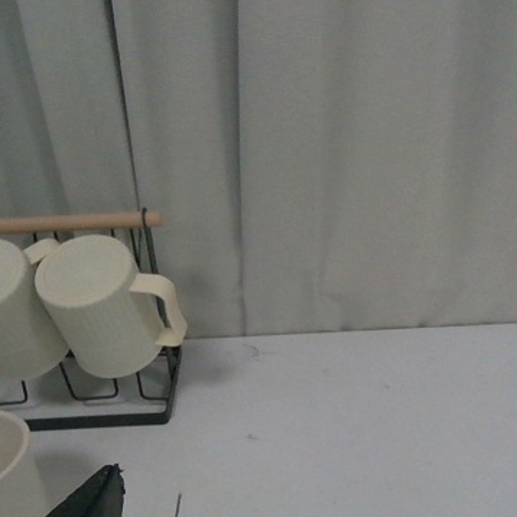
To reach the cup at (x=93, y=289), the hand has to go left.
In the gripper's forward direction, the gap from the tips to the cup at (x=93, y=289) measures 30.8cm.
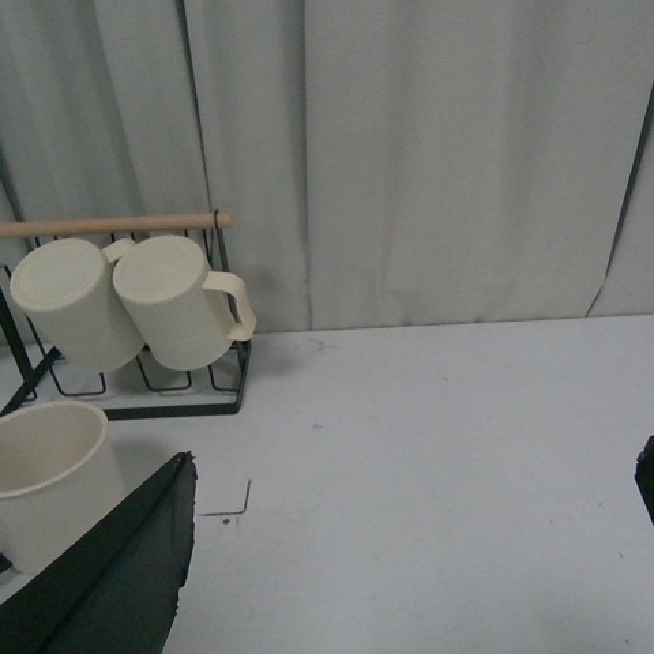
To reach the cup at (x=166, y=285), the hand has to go left.
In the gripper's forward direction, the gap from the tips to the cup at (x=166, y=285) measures 30.8cm.
